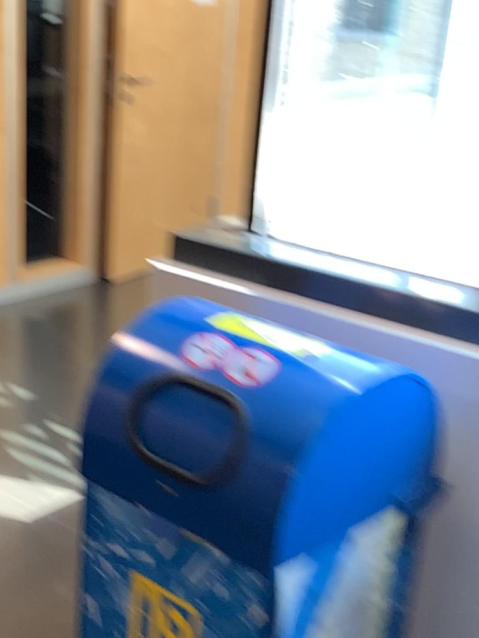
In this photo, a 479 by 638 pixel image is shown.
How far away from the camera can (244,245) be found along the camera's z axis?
1.79 m

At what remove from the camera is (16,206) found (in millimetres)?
4901

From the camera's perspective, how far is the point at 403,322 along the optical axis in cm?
158

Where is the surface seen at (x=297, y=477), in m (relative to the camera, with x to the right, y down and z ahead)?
(0.07, 0.19, 1.26)

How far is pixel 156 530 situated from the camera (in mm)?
1393

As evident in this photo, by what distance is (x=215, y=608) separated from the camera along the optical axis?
53.2 inches

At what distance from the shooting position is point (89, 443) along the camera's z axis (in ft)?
4.72

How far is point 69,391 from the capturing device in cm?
400

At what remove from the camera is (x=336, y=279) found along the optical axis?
1.67 m

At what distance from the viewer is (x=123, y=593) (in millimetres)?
1472

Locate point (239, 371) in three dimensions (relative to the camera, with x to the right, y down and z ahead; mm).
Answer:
(-1, 70, 1373)
